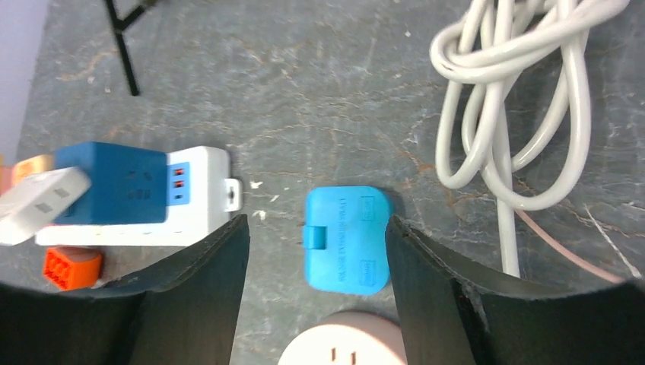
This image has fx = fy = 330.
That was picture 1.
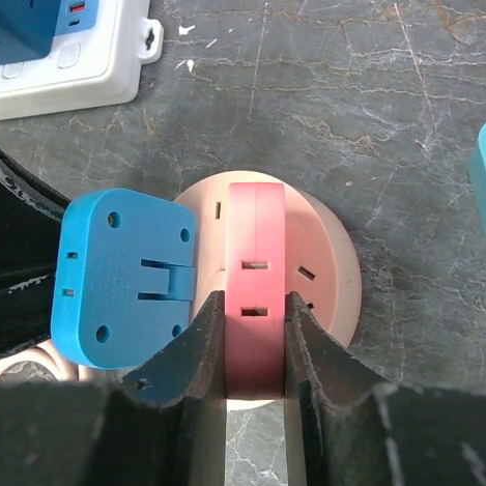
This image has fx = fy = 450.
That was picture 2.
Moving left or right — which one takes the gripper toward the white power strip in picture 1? left
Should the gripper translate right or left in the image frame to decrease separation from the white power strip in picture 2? left
